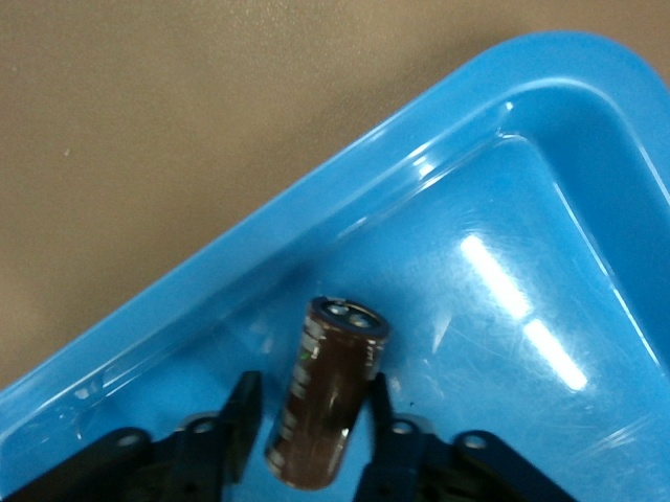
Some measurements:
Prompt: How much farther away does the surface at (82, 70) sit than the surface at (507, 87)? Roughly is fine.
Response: Approximately 36 mm

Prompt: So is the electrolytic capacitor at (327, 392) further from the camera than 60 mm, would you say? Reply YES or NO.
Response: YES

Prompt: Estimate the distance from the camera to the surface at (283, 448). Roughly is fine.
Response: Approximately 134 mm

